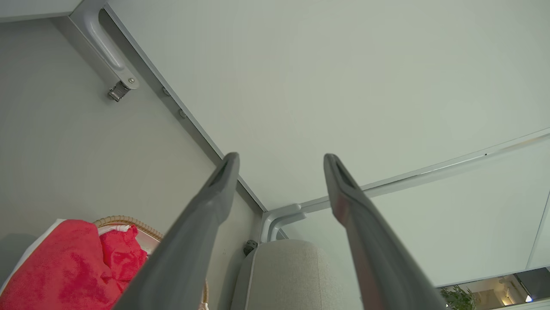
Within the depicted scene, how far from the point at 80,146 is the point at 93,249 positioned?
0.293 m

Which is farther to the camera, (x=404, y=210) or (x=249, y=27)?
(x=404, y=210)

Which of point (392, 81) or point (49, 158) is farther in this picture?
point (392, 81)

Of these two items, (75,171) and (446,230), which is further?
(446,230)

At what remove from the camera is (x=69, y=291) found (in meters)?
0.250

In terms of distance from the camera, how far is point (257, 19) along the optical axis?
54.5cm

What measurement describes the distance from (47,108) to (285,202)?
2.679 ft

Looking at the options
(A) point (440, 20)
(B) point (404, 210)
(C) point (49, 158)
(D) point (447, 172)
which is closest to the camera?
(C) point (49, 158)

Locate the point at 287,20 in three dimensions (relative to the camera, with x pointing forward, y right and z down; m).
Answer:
(0.542, 0.032, -0.331)

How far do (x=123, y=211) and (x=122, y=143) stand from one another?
0.593 feet

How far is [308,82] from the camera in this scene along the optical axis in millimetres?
631

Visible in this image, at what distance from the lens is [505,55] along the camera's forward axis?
518 mm

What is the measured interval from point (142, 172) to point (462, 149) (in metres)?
1.030

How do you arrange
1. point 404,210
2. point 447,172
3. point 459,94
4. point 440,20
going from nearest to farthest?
point 440,20
point 459,94
point 447,172
point 404,210

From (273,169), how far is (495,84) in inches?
29.20

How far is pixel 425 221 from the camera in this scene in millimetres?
945

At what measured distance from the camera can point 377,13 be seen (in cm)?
50.9

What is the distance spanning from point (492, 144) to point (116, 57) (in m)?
1.173

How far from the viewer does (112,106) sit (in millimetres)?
557

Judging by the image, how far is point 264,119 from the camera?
27.99 inches

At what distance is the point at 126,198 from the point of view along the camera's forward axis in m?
0.512

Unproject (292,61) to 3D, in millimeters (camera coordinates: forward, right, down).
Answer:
(600, 49, -247)

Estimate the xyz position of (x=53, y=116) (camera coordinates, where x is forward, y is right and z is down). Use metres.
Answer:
(0.426, -0.481, -0.068)
